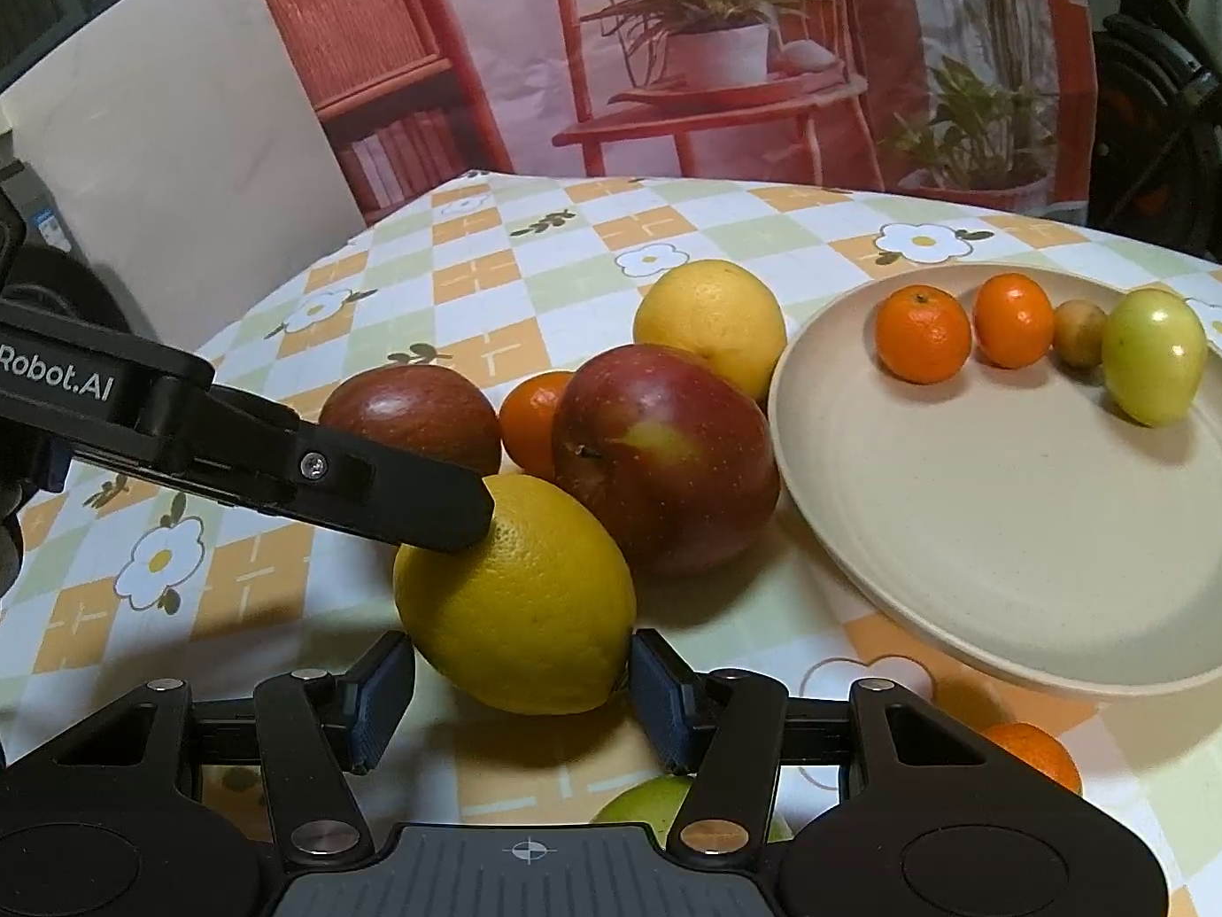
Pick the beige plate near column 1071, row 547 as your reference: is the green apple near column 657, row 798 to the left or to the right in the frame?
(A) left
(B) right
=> (A) left
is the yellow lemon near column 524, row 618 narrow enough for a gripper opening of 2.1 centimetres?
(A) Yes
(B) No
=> (B) No
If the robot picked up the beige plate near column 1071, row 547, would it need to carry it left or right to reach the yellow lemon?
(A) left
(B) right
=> (A) left
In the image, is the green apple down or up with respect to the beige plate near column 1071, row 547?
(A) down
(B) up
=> (A) down
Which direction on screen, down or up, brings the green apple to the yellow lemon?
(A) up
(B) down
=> (A) up
